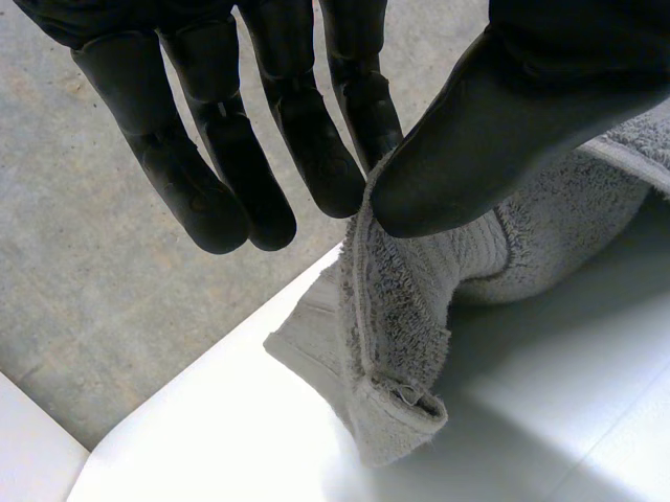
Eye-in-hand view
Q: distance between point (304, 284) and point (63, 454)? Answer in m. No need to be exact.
about 0.40 metres
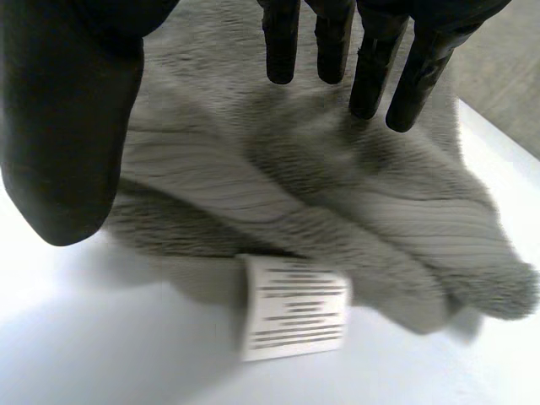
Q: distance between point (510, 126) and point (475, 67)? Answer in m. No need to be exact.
about 0.13 metres
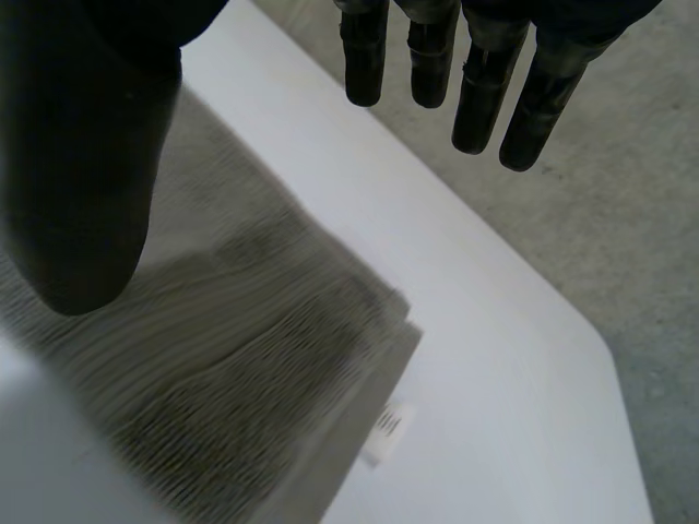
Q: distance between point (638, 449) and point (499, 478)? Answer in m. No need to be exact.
about 0.52 metres
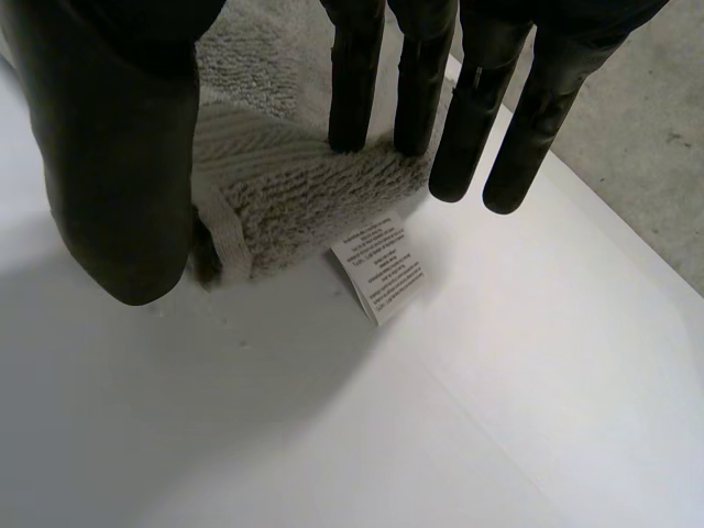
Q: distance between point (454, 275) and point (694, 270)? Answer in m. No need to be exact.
about 0.48 metres
